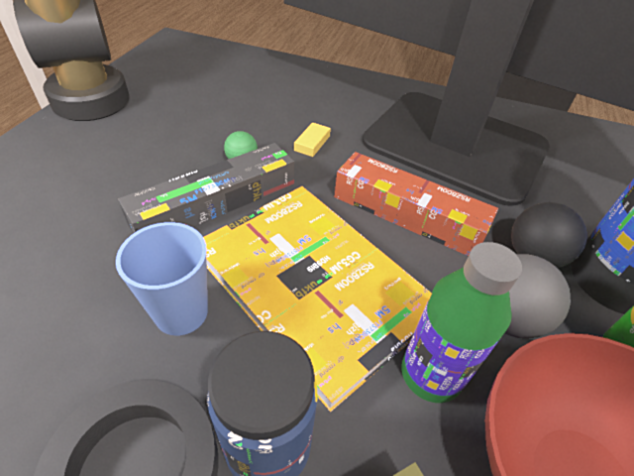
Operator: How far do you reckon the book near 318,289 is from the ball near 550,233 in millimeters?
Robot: 223 millimetres
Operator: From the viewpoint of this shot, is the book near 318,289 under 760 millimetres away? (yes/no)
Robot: Yes
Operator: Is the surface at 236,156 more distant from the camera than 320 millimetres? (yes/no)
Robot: Yes
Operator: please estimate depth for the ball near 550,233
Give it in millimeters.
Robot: 400 millimetres
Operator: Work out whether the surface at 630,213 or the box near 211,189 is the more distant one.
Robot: The box near 211,189
